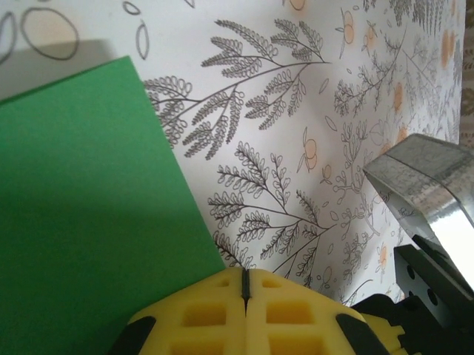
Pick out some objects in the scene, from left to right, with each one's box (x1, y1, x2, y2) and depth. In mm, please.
- green box: [0, 58, 224, 355], 60 mm
- silver metal container: [364, 135, 474, 291], 77 mm

